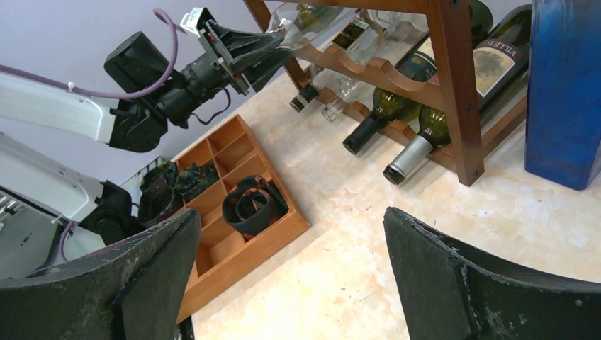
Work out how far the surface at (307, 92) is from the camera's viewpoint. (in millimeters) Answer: Maybe 614 mm.
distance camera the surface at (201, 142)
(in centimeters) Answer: Looks like 68.4 cm.
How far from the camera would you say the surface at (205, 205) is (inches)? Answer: It's roughly 22.2 in from the lens.
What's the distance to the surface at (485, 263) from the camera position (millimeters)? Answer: The camera is 82 mm from the surface at (485, 263).
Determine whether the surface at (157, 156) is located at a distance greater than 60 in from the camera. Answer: no
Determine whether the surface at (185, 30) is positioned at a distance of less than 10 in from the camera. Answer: no
